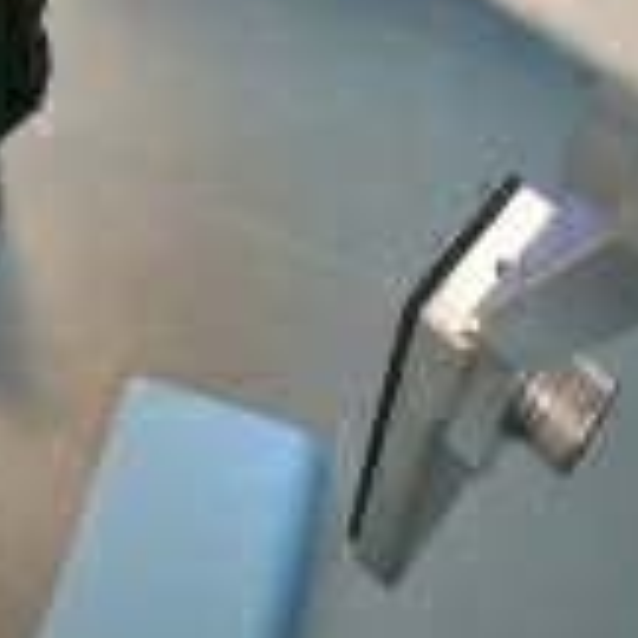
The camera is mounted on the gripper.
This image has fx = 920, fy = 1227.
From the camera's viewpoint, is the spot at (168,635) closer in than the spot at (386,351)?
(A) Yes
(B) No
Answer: A
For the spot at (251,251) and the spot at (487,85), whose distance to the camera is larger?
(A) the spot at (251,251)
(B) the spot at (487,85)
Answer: B
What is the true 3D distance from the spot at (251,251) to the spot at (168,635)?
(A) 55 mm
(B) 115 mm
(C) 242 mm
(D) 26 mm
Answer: B
